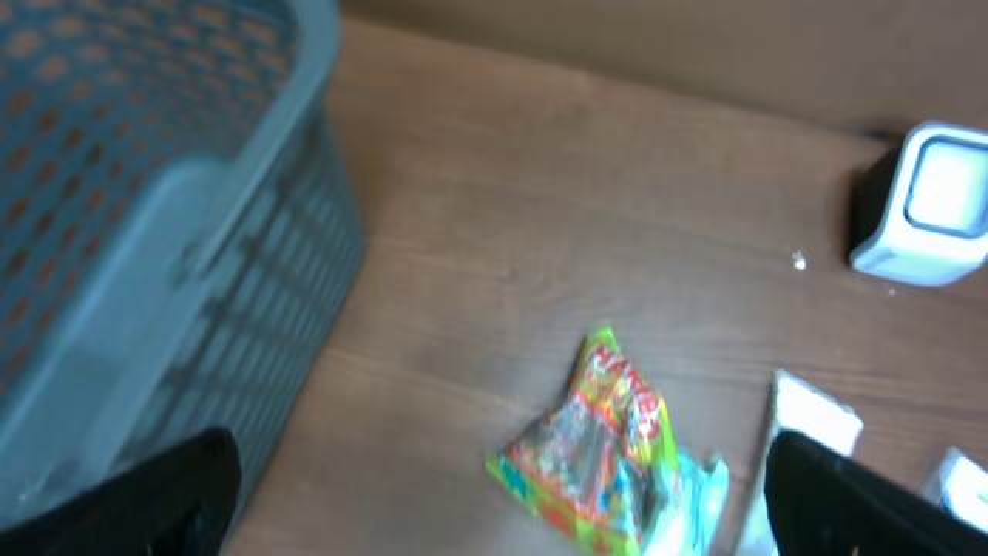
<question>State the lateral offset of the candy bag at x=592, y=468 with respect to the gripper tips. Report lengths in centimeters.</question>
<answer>7.8 cm right</answer>
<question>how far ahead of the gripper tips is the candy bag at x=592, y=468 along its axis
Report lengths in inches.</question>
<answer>9.0 in</answer>
